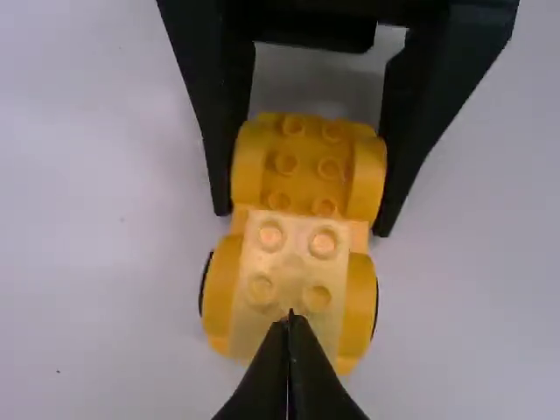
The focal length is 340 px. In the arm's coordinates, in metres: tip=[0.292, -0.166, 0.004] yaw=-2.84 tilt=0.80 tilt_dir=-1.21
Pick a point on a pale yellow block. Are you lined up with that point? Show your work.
Pale yellow block: pixel (283, 293)
Where the gripper would land if lowered vertically: (296, 336)
Error right in the image ~ -0.001 m
Error up in the image ~ 0.013 m
Image right, in the arm's axes = (cos(yaw), sin(yaw)) = (cos(-2.84), sin(-2.84)) = (-0.955, -0.297)
Image up, in the arm's axes = (-sin(yaw), cos(yaw)) = (0.297, -0.955)
Move = error right * image right + error up * image up = -0.001 * (-0.955, -0.297) + 0.013 * (0.297, -0.955) = (0.005, -0.012) m
New position = tip + move = (0.292, -0.166) + (0.005, -0.012) = (0.297, -0.178) m
Length of the move = sqrt(0.005**2 + (-0.012)**2) = 0.013 m
Lined up (within 0.02 m)? 0.013 < 0.02, so yes
